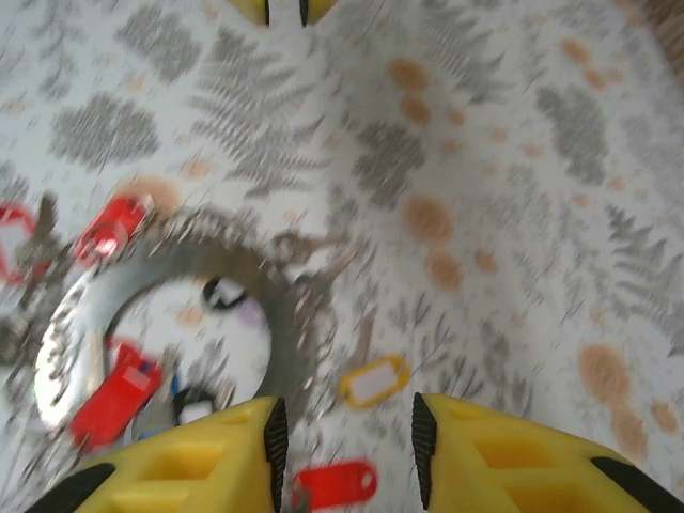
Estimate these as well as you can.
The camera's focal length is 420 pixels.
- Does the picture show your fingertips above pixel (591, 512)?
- Yes.
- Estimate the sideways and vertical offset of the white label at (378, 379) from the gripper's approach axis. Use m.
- Go 0.020 m to the right and 0.104 m down.
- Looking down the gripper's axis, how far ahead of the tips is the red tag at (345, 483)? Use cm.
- Roughly 8.3 cm ahead of the tips.
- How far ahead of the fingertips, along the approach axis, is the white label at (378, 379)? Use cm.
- Approximately 12.9 cm.
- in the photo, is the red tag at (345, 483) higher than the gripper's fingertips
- No.
